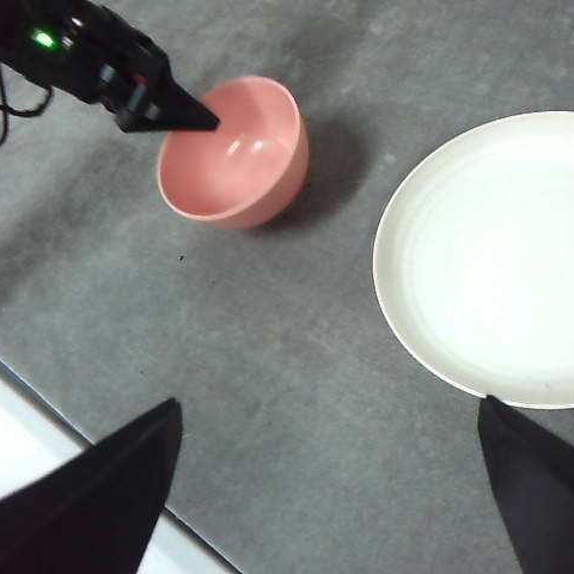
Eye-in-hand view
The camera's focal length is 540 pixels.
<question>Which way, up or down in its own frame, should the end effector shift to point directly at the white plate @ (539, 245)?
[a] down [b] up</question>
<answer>a</answer>
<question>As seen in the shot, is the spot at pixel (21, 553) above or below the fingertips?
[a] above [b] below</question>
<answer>b</answer>
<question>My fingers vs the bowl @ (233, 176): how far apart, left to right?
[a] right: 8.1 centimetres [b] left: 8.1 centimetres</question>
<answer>b</answer>
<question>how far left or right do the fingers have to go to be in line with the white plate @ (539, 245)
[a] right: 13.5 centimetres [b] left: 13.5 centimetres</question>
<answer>a</answer>
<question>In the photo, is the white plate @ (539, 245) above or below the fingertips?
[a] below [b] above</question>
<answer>b</answer>
